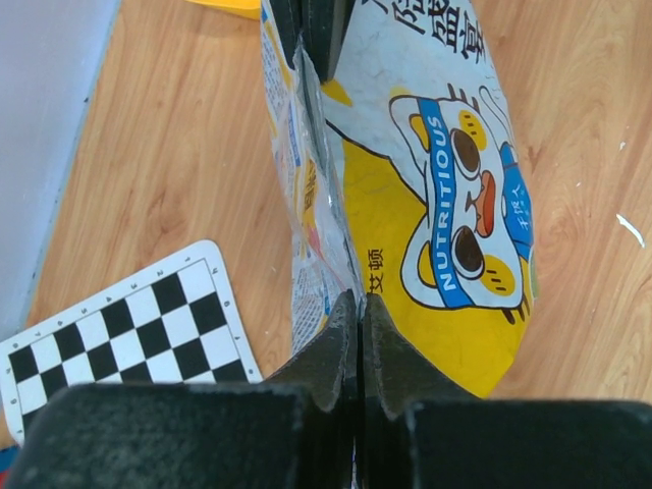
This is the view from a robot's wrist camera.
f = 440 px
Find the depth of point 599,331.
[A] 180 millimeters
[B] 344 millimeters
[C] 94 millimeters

B

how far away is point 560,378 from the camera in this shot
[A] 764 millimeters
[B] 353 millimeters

B

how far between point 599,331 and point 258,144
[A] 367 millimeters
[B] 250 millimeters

A

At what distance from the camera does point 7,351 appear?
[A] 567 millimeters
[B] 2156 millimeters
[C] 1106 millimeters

A

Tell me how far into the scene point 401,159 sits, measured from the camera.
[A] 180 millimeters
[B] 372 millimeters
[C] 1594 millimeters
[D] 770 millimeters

A

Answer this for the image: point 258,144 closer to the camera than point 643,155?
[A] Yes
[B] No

B

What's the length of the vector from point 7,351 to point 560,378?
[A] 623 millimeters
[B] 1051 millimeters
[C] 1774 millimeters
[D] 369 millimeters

A

